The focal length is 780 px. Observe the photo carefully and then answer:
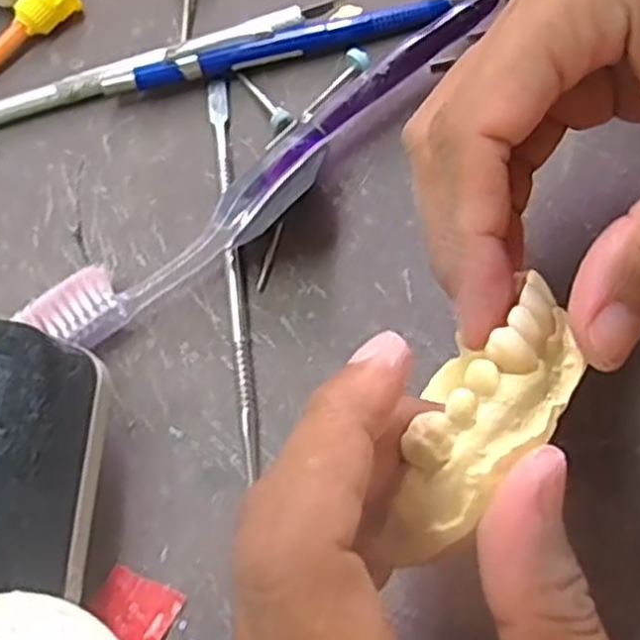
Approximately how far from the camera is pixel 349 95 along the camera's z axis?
9.43 inches

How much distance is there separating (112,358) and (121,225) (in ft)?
0.143

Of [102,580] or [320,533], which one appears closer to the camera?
[320,533]

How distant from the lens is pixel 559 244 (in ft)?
0.759

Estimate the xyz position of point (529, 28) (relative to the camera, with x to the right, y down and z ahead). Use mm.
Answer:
(42, -59, 146)

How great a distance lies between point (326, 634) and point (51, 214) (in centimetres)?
18.9

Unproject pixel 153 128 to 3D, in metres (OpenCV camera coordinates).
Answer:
(-0.056, -0.067, 0.268)

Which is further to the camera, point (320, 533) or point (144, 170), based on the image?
point (144, 170)

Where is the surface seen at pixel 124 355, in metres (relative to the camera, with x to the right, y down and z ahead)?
(-0.056, 0.008, 0.245)

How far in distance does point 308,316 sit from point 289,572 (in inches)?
4.93

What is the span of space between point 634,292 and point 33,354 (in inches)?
5.30

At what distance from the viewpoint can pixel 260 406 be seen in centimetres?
23.3

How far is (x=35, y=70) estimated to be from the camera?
0.285 metres

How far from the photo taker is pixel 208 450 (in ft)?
0.761

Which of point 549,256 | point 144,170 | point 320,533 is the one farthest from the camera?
point 144,170

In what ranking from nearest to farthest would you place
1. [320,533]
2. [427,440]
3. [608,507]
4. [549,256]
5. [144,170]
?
[320,533], [427,440], [608,507], [549,256], [144,170]

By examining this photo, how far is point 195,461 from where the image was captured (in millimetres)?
232

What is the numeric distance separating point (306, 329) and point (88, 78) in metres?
0.118

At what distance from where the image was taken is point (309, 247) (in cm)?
24.5

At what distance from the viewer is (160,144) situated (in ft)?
0.873

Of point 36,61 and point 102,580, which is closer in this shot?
point 102,580

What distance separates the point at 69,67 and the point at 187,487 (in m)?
0.156

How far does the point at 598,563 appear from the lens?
205 millimetres
